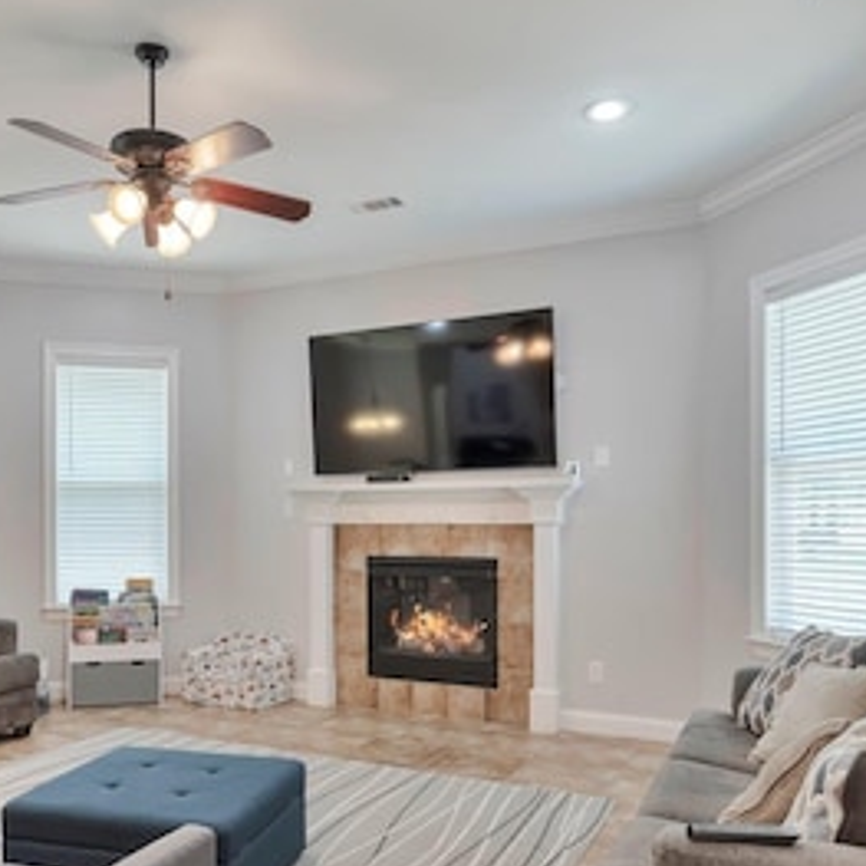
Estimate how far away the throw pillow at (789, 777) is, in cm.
195.7
